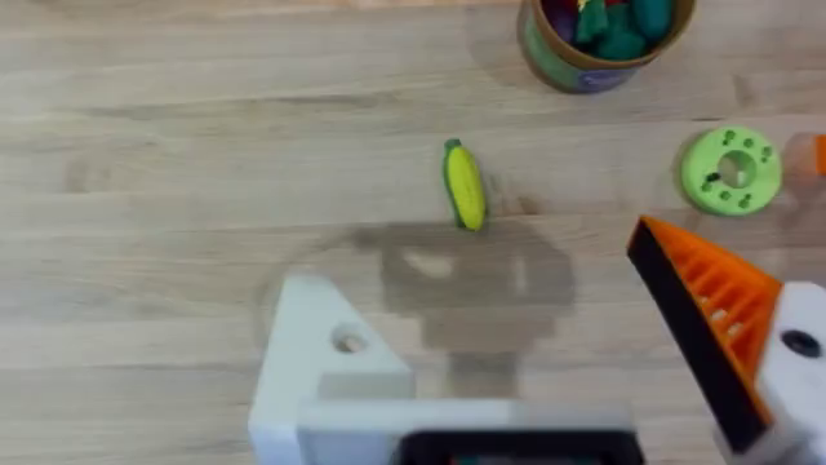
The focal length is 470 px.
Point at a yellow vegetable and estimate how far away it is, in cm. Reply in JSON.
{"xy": [466, 185], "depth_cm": 47.5}
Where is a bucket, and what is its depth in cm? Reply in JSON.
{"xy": [600, 38], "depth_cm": 45.3}
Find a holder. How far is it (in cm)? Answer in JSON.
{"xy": [568, 62], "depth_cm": 45.2}
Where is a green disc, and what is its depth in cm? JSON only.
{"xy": [731, 168], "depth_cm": 49.5}
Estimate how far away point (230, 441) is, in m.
0.47
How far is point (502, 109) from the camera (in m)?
0.52
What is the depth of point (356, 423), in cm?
10.7
